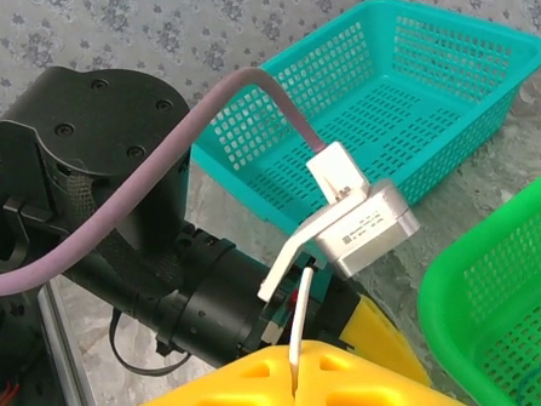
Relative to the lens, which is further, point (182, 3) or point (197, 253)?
point (182, 3)

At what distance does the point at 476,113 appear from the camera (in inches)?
16.86

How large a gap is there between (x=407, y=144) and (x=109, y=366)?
41.0 cm

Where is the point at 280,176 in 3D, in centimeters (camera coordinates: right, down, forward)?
(1.2, -3.3, 58.6)

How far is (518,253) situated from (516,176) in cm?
15.4

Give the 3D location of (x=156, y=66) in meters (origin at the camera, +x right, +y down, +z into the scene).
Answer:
(-0.177, -0.213, 0.736)

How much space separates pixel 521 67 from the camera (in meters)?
0.499

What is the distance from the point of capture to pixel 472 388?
28.5 centimetres

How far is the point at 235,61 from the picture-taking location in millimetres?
805

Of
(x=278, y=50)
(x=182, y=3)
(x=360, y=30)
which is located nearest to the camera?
(x=360, y=30)

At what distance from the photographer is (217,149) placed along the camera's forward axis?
566mm

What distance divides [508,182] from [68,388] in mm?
496

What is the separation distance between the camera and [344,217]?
0.666 feet

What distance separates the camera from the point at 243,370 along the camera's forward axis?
0.081 m

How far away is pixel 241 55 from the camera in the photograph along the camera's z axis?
2.639 ft

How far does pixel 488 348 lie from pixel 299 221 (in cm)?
22.9

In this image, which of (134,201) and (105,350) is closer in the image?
(134,201)

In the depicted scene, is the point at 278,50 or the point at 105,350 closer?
the point at 105,350

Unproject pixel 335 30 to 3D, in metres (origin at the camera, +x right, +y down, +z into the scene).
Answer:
(0.085, -0.224, 0.605)

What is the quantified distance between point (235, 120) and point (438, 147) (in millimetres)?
255

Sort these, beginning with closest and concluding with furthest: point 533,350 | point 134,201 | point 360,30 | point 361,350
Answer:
point 134,201
point 361,350
point 533,350
point 360,30

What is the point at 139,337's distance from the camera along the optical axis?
0.487m

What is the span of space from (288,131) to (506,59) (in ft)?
0.890
